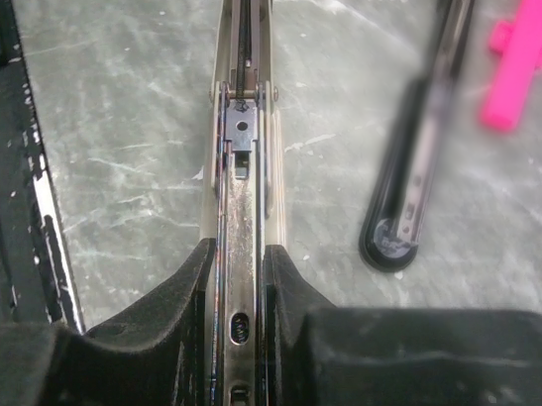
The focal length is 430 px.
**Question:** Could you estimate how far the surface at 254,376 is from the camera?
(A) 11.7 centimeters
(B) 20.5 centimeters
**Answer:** A

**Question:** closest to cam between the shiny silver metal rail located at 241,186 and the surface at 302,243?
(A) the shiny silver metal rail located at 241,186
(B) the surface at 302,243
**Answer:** A

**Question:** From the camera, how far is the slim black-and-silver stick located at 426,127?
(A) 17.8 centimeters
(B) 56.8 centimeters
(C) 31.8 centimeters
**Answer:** C

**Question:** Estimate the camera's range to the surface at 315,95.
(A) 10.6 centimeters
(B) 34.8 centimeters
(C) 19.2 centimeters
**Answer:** B

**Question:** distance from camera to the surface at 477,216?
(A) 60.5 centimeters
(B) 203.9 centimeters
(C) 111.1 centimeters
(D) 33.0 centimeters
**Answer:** D

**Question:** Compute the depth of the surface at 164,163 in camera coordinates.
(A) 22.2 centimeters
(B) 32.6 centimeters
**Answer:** B

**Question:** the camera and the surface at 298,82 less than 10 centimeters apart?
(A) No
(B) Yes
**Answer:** A

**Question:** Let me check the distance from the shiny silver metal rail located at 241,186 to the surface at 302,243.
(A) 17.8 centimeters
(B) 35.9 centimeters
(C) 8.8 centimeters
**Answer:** A

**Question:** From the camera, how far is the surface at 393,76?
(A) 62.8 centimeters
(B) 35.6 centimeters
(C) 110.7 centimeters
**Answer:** B

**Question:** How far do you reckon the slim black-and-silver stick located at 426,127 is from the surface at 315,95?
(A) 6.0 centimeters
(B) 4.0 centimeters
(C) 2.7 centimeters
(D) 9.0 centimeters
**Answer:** D

